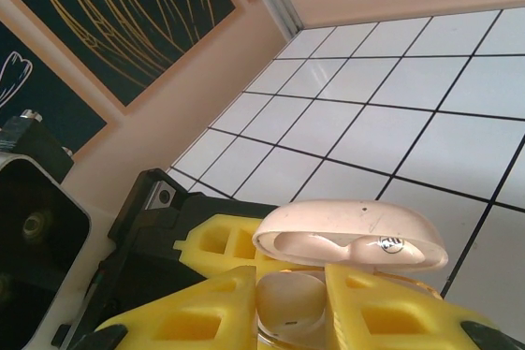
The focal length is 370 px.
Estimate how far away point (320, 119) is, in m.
0.53
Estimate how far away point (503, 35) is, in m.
0.45
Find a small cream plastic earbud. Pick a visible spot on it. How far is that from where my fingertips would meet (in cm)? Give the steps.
Where the fingertips would meet: at (290, 286), depth ≈ 9.3 cm
Small cream plastic earbud: at (289, 298), depth ≈ 8.7 cm
Ahead = object depth − fingertip depth = 8.7 − 9.3 = -0.6 cm
Right of the fingertips ≈ 0.0 cm
Down from the fingertips ≈ 0.0 cm
Total distance = √(ahead² + right² + down²) = √((-0.6)² + 0.0² + 0.0²) = 0.6 cm
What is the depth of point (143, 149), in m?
0.70
